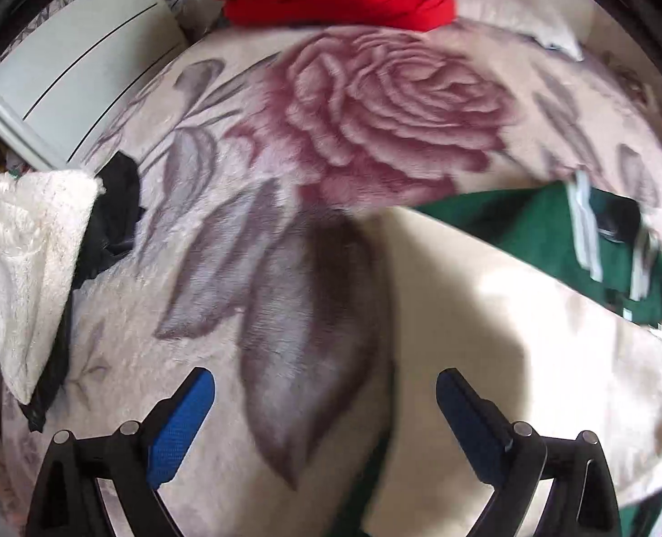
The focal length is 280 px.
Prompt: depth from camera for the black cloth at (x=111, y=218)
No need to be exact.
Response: 0.26 meters

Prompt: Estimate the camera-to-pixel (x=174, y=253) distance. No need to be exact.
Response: 0.26 meters

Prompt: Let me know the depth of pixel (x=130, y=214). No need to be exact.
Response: 0.27 meters

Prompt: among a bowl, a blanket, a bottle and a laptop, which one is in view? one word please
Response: blanket

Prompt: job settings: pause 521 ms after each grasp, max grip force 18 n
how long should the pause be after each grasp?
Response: the pause should be 521 ms after each grasp.

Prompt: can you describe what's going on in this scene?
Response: a two-fingered gripper with blue pads is held over a soft blanket with a big flower and leaf print. some fabric items are spread around on it, including a cream and green piece on the right and white and black cloth on the left. something red sits at the top edge.

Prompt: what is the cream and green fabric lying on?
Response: it's lying on the flower-print blanket.

